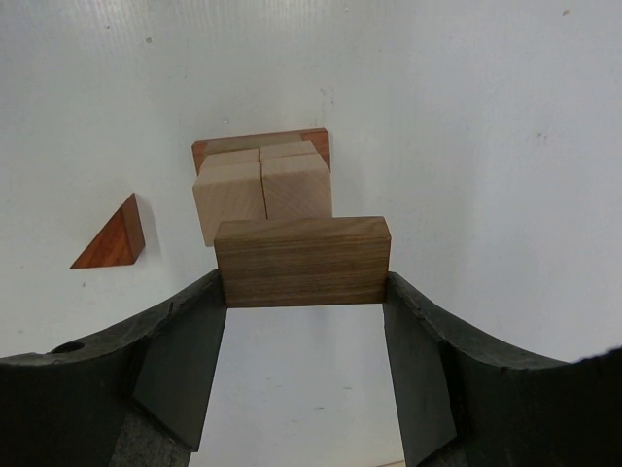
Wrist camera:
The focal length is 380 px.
Q1. How far apart, point to point, are the dark bar seen at (301, 261) and the wood block tower seen at (262, 190) (centimeters)? Return JSON.
A1. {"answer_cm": 5.1}

Q2. Which of these two is further from the camera: the dark bar seen at (301, 261), the wood block tower seen at (262, 190)? Return JSON.
A2. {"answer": "wood block tower"}

Q3. What is the depth value of the surface at (120, 246) (centimeters)? Return JSON.
A3. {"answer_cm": 25.0}

